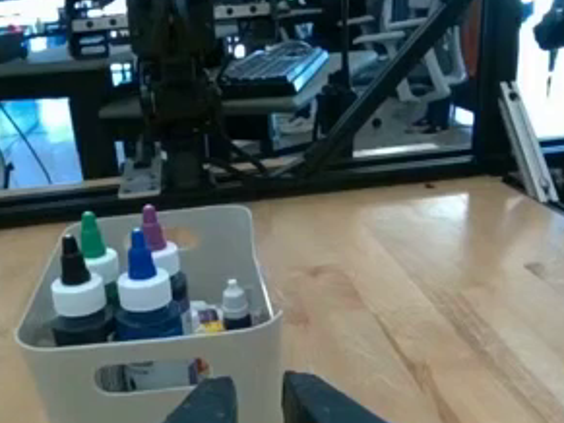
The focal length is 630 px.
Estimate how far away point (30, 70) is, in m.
1.16
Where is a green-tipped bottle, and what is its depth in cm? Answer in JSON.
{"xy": [101, 255], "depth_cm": 34.8}
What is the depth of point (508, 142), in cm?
71.9
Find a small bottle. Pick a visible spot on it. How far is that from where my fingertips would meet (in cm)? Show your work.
Where the fingertips would meet: pixel (253, 391), depth ≈ 11.0 cm
Small bottle: pixel (84, 323), depth ≈ 32.0 cm
Ahead = object depth − fingertip depth = 32.0 − 11.0 = 21.0 cm
Right of the fingertips ≈ -6.6 cm
Down from the fingertips ≈ 0.2 cm
Total distance = √(ahead² + right² + down²) = √(21.0² + (-6.6)² + 0.2²) = 22.0 cm
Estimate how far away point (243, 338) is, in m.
0.30
